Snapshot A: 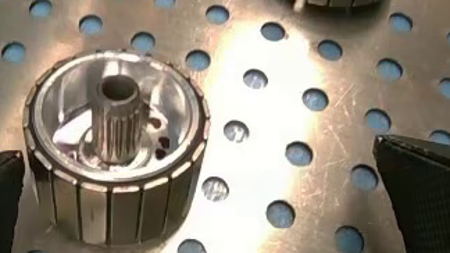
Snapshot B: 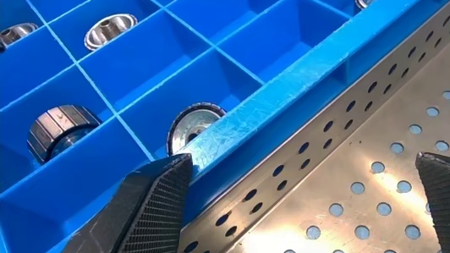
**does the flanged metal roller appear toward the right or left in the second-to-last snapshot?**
left

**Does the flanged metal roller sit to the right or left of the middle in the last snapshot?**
left

